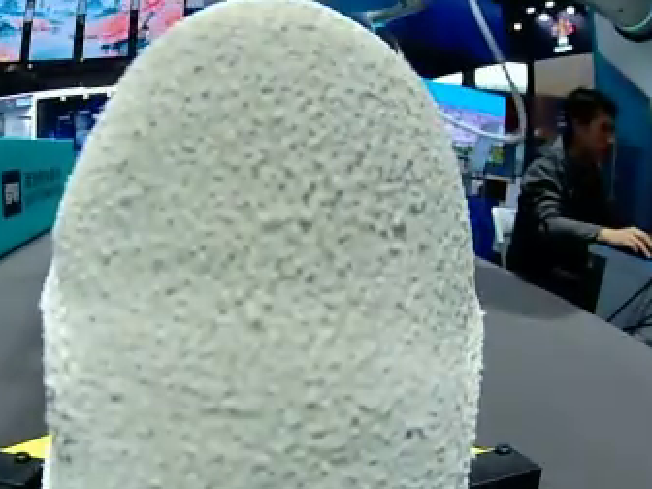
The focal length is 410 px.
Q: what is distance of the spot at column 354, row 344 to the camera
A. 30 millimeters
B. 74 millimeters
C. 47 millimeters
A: C. 47 millimeters
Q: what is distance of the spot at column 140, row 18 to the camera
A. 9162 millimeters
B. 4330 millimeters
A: B. 4330 millimeters
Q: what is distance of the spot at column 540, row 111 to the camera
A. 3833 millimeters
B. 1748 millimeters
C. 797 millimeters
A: A. 3833 millimeters
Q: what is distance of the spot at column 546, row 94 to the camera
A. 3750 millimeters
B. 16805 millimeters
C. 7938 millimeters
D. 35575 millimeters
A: A. 3750 millimeters
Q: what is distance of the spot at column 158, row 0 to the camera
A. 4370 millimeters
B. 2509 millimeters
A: A. 4370 millimeters
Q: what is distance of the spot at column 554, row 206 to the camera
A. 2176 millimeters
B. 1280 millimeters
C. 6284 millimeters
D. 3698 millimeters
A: B. 1280 millimeters
